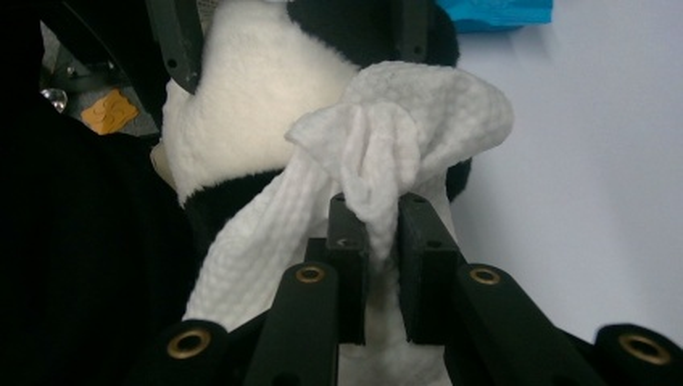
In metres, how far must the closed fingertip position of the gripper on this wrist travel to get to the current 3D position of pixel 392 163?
0.026

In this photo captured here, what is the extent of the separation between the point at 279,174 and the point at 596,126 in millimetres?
268

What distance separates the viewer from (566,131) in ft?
0.861

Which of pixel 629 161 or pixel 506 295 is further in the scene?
pixel 629 161

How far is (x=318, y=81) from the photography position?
125 mm

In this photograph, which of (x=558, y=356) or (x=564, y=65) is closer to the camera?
(x=558, y=356)

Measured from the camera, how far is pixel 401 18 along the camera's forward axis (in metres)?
0.125

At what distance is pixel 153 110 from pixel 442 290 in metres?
0.536

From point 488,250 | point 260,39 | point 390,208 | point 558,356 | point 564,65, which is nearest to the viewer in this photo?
point 558,356

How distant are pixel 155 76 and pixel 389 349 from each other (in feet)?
1.559

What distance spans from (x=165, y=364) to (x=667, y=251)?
29.2cm

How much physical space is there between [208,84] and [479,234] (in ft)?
0.625

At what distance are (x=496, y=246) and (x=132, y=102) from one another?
126.4cm

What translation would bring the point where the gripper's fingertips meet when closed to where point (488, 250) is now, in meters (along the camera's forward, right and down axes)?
(0.119, 0.089, 0.031)

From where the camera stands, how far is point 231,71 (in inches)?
4.90

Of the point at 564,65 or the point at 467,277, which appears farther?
the point at 564,65

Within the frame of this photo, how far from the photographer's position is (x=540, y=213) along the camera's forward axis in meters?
0.240

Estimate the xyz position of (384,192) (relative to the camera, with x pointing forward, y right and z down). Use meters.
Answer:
(0.089, 0.011, 0.000)

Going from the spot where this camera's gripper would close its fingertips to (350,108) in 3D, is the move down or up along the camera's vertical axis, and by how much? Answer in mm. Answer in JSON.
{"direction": "up", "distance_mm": 29}

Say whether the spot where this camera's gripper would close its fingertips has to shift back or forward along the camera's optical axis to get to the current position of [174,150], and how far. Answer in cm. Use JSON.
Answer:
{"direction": "forward", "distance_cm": 2.7}

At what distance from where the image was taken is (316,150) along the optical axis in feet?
0.307

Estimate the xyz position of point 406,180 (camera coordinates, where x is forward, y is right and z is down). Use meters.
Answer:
(0.093, 0.017, -0.003)

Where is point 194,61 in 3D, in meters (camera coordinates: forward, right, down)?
(0.131, -0.055, -0.049)

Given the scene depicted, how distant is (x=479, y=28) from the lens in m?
0.288

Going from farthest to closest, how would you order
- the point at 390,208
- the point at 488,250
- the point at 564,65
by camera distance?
the point at 564,65 > the point at 488,250 > the point at 390,208

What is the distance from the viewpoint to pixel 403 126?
0.092 m

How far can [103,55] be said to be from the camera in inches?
47.04
